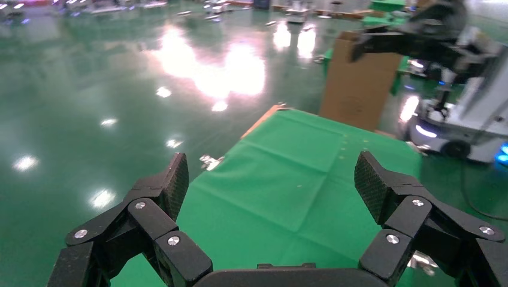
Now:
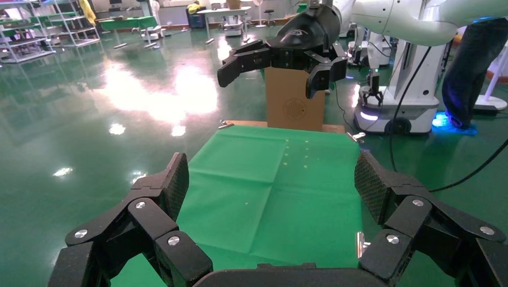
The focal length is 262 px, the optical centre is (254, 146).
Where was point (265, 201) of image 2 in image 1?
[317, 188]
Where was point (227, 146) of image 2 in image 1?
[284, 127]
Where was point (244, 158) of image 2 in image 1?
[301, 143]
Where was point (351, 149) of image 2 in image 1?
[411, 159]
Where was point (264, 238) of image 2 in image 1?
[313, 224]
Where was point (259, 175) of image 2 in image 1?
[313, 162]
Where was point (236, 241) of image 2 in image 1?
[286, 219]
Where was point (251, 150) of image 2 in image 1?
[308, 136]
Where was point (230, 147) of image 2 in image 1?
[288, 130]
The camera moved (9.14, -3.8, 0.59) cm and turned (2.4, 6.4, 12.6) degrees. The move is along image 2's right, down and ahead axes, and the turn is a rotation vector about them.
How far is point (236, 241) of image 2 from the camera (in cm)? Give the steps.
Same point in image 1: (286, 219)
Lens distortion: small
With the camera's turn undone = (286, 219) rotated by (-2.4, -6.4, -12.6) degrees = (273, 224)
Disparity in x = 273 − 236 = 37 px
Pixels from centre = 273 − 254 = 19 px
Depth = (focal length × move right − pixels from centre × move ahead) / disparity = (262 × 9.14 − 19 × 0.59) / 37 = (2394.68 − 11.21) / 37 = 2383.47 / 37 = 64.4 cm
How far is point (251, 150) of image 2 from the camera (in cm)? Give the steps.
Same point in image 1: (308, 136)
Lens distortion: small
With the camera's turn undone = (308, 136) rotated by (-2.4, -6.4, -12.6) degrees = (276, 139)
Disparity in x = 276 − 251 = 25 px
Pixels from centre = 276 − 254 = 22 px
Depth = (focal length × move right − pixels from centre × move ahead) / disparity = (262 × 9.14 − 22 × 0.59) / 25 = (2394.68 − 12.98) / 25 = 2381.7 / 25 = 95.3 cm
